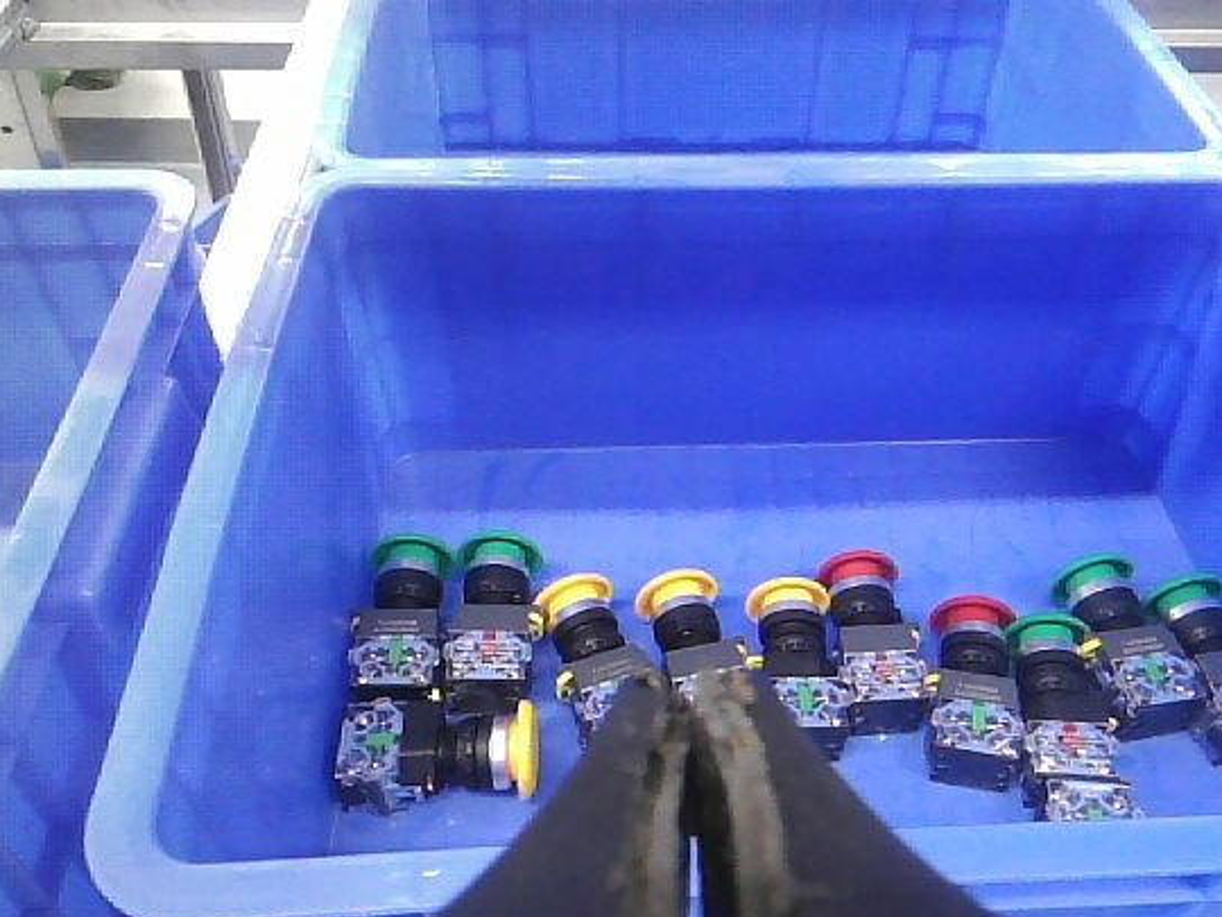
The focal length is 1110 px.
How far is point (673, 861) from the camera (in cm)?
9.3
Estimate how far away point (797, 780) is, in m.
0.090
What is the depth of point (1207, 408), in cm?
53.0
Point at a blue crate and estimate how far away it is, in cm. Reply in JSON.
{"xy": [437, 78], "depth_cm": 75.9}
